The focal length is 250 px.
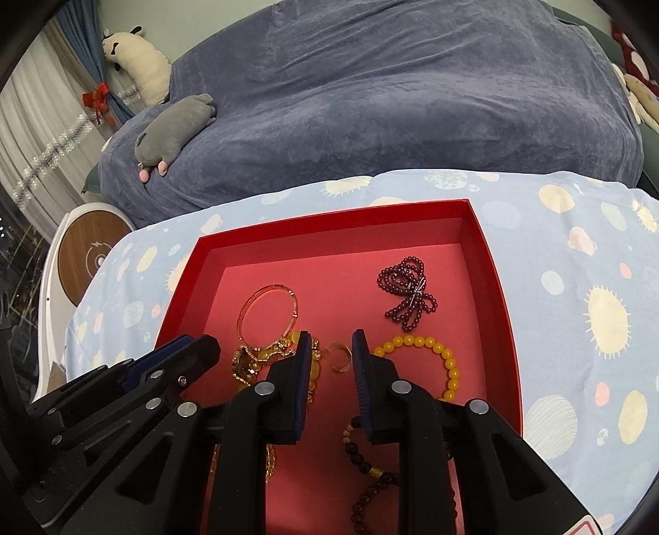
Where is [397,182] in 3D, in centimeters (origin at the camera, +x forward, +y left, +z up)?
(26.8, -7.5, 10.7)

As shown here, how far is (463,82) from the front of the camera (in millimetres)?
535

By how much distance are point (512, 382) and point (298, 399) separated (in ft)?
0.330

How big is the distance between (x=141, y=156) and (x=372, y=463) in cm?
117.5

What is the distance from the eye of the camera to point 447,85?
529mm

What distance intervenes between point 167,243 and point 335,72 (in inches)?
33.91

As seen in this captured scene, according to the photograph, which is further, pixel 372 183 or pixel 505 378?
pixel 372 183

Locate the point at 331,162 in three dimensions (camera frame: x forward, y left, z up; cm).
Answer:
(65.7, -0.1, 31.5)

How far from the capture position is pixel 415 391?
71 mm

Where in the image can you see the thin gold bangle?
(267, 315)

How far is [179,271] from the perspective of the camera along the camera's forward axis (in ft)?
0.953

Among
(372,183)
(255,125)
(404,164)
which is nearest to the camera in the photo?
(372,183)

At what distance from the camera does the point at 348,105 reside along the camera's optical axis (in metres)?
0.583

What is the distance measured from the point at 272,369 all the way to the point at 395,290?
0.386 ft

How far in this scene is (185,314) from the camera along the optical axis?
7.83 inches

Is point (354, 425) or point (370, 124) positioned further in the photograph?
point (370, 124)

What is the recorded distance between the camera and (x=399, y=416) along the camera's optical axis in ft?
0.215

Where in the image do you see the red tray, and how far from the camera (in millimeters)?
[330, 284], 210 millimeters

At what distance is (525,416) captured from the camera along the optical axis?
0.359 ft
